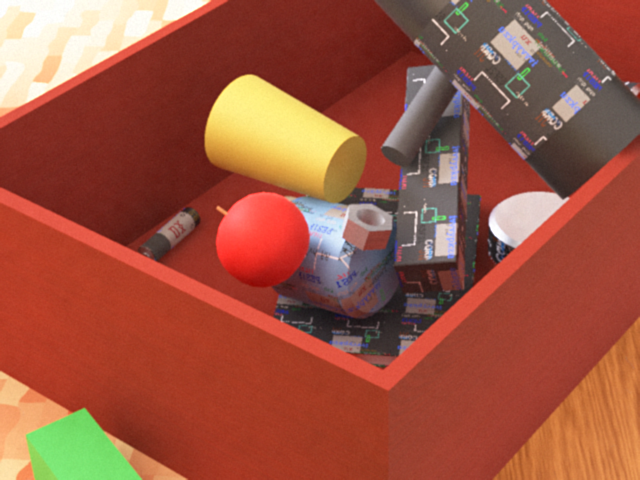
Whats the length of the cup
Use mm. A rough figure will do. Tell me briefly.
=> Roughly 123 millimeters.
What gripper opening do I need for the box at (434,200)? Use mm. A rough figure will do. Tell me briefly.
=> Around 53 millimeters, I'd say.
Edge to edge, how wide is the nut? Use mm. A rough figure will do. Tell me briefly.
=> Looks like 33 millimeters.
